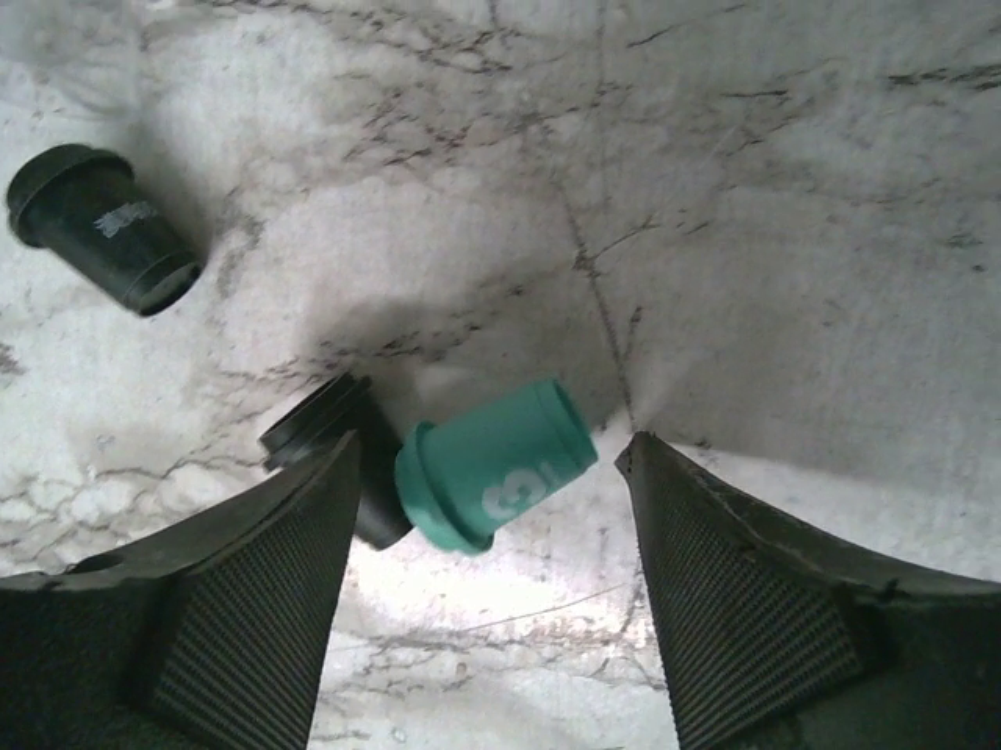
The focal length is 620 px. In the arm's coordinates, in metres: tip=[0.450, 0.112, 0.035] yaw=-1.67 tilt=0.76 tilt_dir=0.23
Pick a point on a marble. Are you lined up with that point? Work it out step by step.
Marble: at (713, 214)
Where the gripper would land if lowered vertically: (480, 452)
Error right in the picture ≈ 0.051 m
Error up in the picture ≈ 0.056 m
Picture right, in the arm's axes = (cos(yaw), sin(yaw)) = (cos(-1.67), sin(-1.67)) = (-0.099, -0.995)
Picture up, in the arm's axes = (-sin(yaw), cos(yaw)) = (0.995, -0.099)
Move = error right · picture right + error up · picture up = 0.051 · (-0.099, -0.995) + 0.056 · (0.995, -0.099) = (0.051, -0.056) m
Goal = tip + move = (0.450, 0.112) + (0.051, -0.056) = (0.501, 0.056) m
Length of the move = √(0.051² + (-0.056)²) = 0.076 m
Lined up (within 0.02 m)? 0.076 ≥ 0.02, so no
